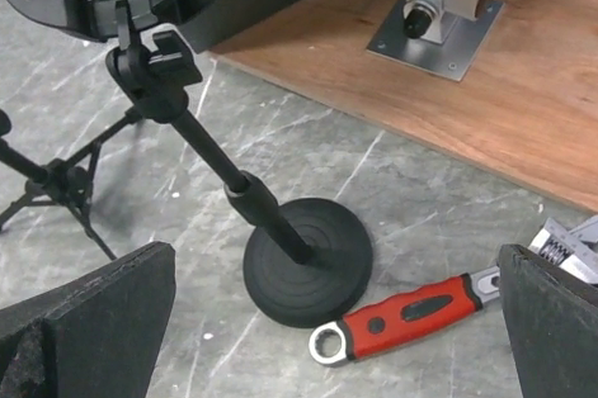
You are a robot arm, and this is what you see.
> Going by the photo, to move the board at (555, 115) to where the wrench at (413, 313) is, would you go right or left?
left
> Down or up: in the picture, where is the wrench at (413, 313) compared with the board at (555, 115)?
down
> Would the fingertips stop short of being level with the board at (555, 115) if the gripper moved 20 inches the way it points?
no
